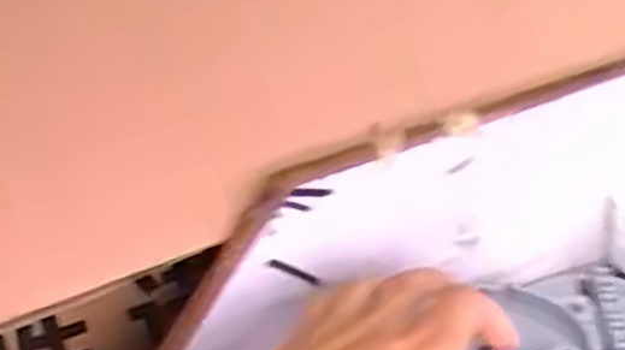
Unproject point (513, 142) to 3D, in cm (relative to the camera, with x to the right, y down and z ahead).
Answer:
(10.5, -1.7, 43.6)

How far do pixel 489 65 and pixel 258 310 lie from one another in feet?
0.69

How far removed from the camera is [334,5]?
45.9cm

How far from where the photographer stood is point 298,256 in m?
0.40

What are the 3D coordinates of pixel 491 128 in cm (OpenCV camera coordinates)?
(9.0, -2.4, 42.2)

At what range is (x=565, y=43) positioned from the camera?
518mm

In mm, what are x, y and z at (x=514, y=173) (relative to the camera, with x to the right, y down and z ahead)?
(108, -1, 447)

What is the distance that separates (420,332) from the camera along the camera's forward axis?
0.31m

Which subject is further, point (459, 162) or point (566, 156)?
point (566, 156)

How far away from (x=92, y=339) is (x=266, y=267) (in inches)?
4.88

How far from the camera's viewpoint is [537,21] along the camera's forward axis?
491 millimetres

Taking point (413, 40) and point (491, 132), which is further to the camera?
point (413, 40)

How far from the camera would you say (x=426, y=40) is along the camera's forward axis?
1.535 ft

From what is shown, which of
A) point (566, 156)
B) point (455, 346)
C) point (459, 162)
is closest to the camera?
point (455, 346)

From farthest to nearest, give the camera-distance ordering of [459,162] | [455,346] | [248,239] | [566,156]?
[566,156] → [459,162] → [248,239] → [455,346]

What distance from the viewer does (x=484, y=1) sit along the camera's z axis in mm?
461

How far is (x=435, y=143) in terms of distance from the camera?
405 mm

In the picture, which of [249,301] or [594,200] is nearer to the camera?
[249,301]

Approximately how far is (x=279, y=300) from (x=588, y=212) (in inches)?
8.07

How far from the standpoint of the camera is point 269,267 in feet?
1.26

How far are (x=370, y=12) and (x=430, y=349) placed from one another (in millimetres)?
219

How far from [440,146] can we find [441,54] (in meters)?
0.09

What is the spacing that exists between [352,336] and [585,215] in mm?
236
